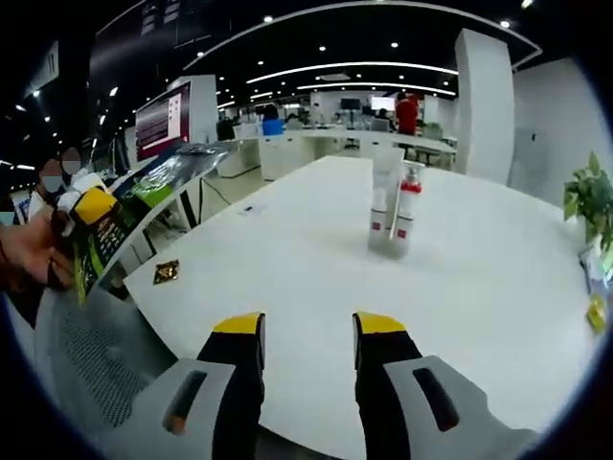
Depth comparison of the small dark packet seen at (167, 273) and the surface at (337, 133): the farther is the surface at (337, 133).
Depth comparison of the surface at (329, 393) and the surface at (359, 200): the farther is the surface at (359, 200).
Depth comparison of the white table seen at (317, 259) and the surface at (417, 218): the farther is the surface at (417, 218).
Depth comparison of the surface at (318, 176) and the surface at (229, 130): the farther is the surface at (229, 130).
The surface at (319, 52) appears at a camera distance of 3361 millimeters.
